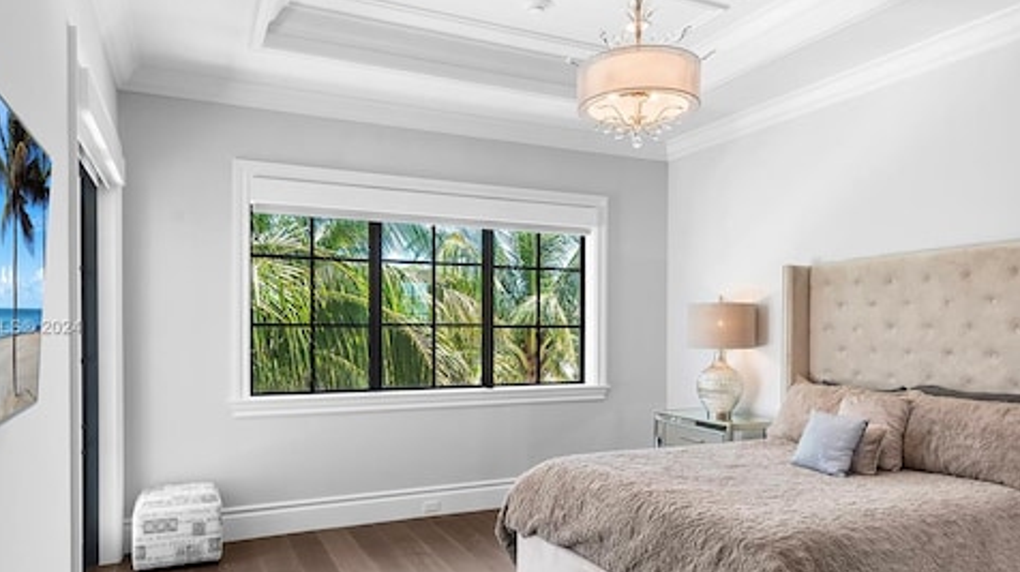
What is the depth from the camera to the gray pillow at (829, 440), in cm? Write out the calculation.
Edges: (838, 414), (819, 472)
Real span across the line of sight ≈ 26.4 cm
Span in pixels = √((838 - 819)² + (472 - 414)²) = 61 px
Focal length ≈ 720 px
Depth = focal length · real span / span in pixels = 720 · 26.4 / 61 = 311.6 cm
